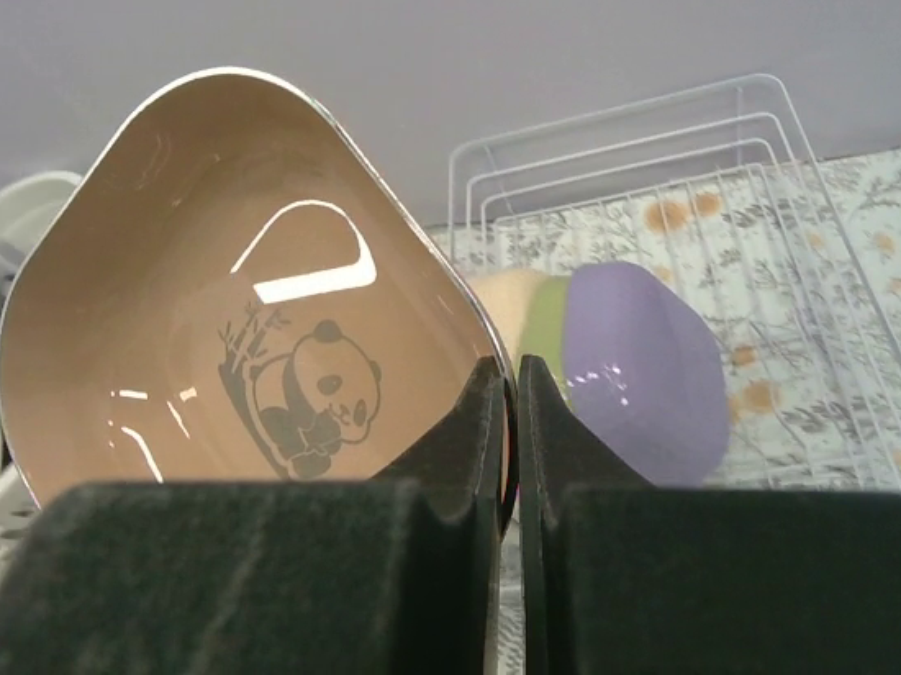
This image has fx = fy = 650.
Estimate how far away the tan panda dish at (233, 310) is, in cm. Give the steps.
True size ≈ 13.4 cm
Opposite edges: (24, 474), (387, 189)
Apparent size = √((387 - 24)² + (474 - 189)²) = 462 px
Distance = focal length × true size / apparent size = 650 × 13.4 / 462 = 18.9 cm
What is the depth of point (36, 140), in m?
0.608
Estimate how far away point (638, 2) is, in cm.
50.0
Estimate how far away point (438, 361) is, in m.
0.175
